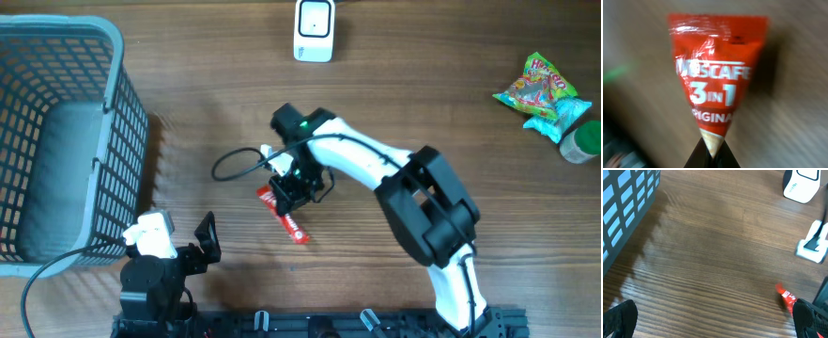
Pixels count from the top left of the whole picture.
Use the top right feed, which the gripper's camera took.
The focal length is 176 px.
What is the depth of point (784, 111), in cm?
9.4
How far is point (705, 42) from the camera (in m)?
0.064
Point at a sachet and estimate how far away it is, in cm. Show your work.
Pixel: (717, 77)
Opposite edges: (713, 156), (718, 15)
Apparent size = sqrt((718 - 713)^2 + (156 - 15)^2) = 141 px
True size: about 5.6 cm
Distance from the camera = focal length * true size / apparent size = 176 * 5.6 / 141 = 7.0 cm
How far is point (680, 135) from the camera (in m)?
0.184
